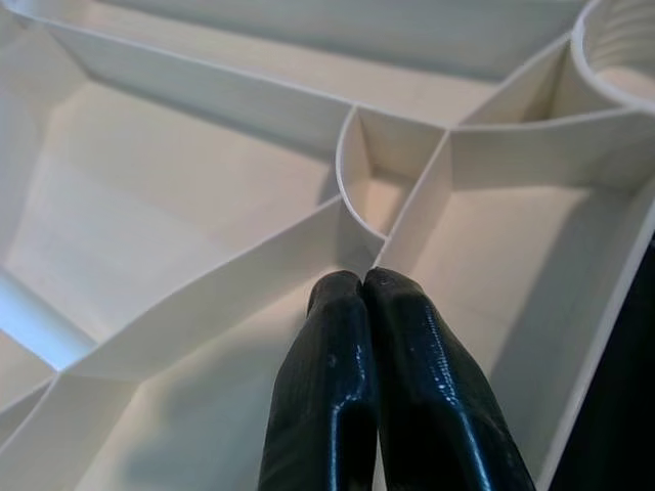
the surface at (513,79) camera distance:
12.3 centimetres.
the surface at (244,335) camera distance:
13.5 centimetres.
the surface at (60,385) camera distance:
11.8 centimetres.
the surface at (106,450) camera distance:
13.7 centimetres.
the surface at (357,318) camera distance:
6.5 centimetres.
